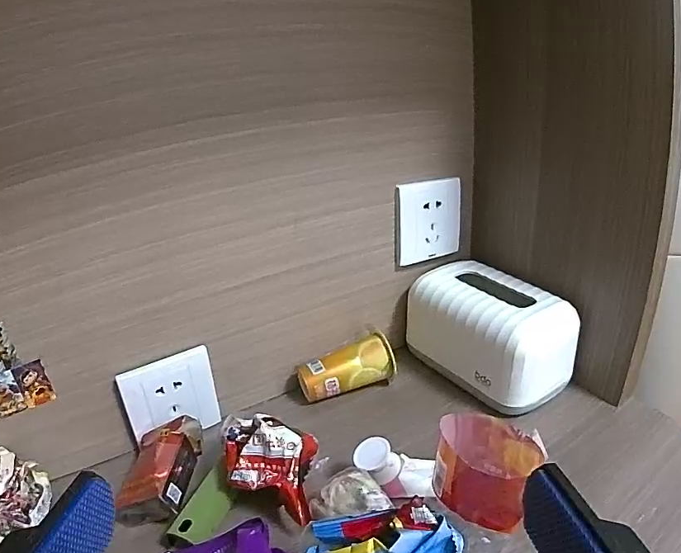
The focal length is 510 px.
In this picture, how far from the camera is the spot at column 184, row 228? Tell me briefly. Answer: 15.4 inches or so.
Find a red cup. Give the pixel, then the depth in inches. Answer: column 481, row 472, 10.4 inches
